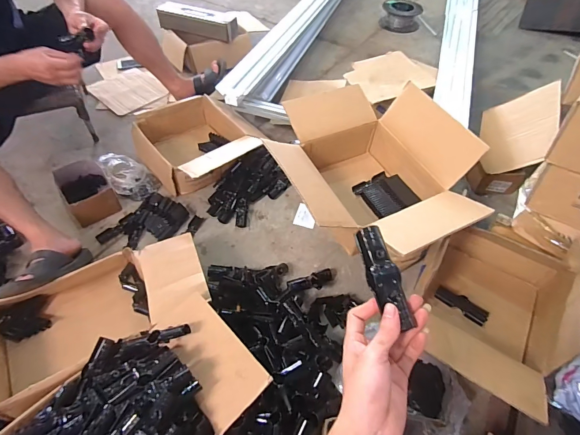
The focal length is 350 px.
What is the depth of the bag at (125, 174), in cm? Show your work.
Opposite edges: (106, 154), (143, 199)
True size ≈ 20.7 cm
Size in the image = sqrt((143 - 106)^2 + (199 - 154)^2) = 58 px
Depth = focal length * true size / size in the image = 350 * 20.7 / 58 = 124.9 cm
